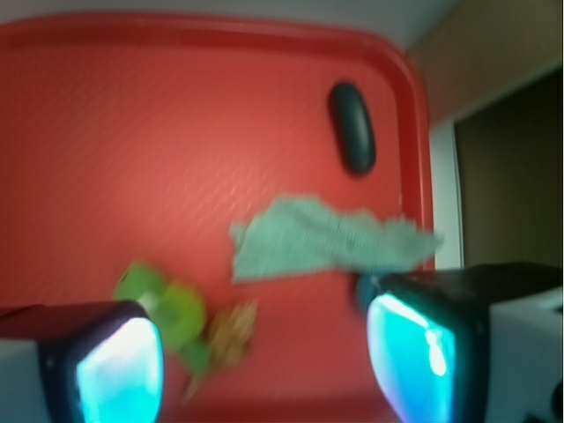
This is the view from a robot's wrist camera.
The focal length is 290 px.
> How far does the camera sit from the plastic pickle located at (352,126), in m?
About 0.219 metres from the camera.
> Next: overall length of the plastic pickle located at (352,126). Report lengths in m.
It comes to about 0.072 metres.
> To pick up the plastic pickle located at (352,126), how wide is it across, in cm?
Probably around 2.7 centimetres.
